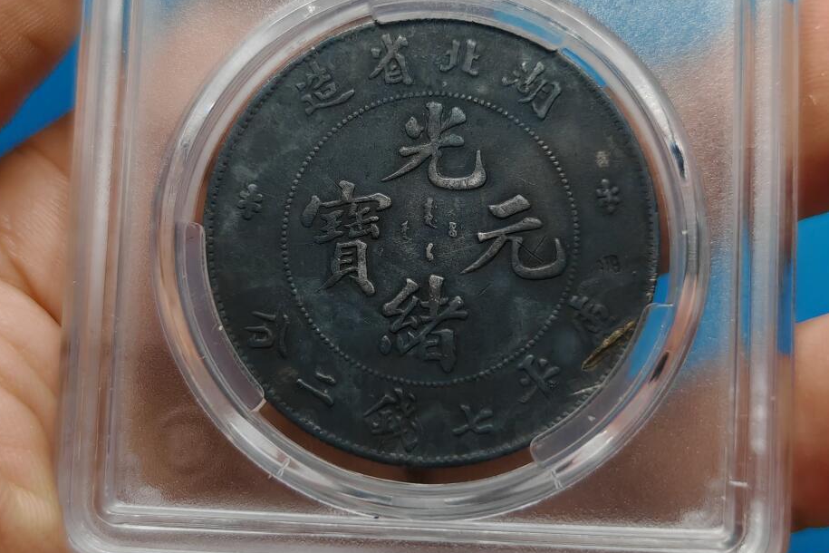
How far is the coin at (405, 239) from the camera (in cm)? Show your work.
Edges: (203, 242), (661, 242)
Actual span ~ 4.0 cm
Span in pixels = 661 - 203 = 458 px
Focal length ~ 1270 px
Depth = focal length * actual span / span in pixels = 1270 * 4.0 / 458 = 11.1 cm
